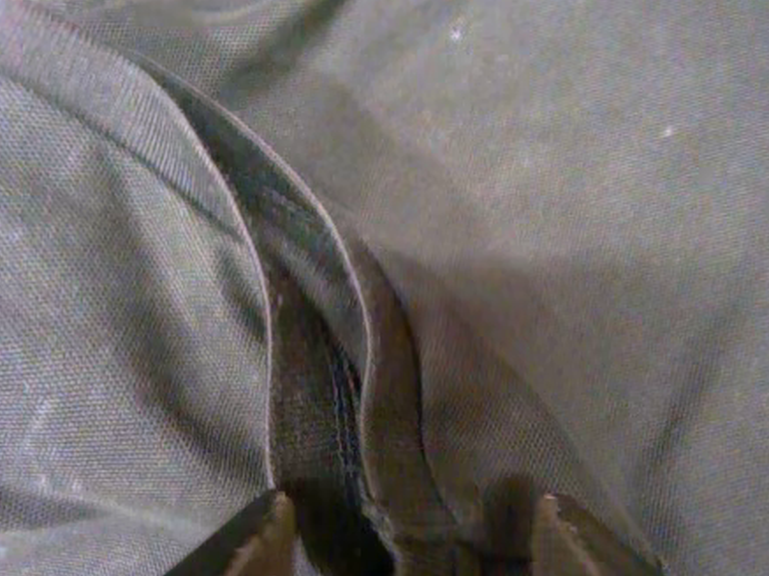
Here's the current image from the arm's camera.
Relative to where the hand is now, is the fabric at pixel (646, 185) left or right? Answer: right
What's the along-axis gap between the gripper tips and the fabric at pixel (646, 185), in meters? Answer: 0.069
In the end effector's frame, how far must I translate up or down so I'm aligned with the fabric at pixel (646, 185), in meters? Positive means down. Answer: -0.041
